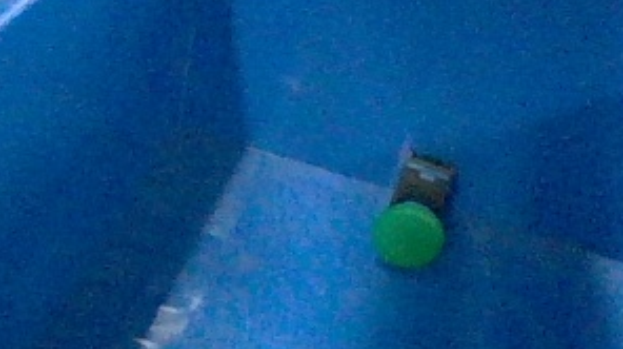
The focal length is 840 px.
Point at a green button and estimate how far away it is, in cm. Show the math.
Location: (409, 230)
Edge pixels: (373, 235), (445, 235)
Size in the image = 445 - 373 = 72 px
Real size ~ 3.8 cm
Depth = focal length * real size / size in the image = 840 * 3.8 / 72 = 44.3 cm
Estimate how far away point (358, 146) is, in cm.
51.3
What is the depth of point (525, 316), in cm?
46.6
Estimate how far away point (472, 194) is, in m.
0.512
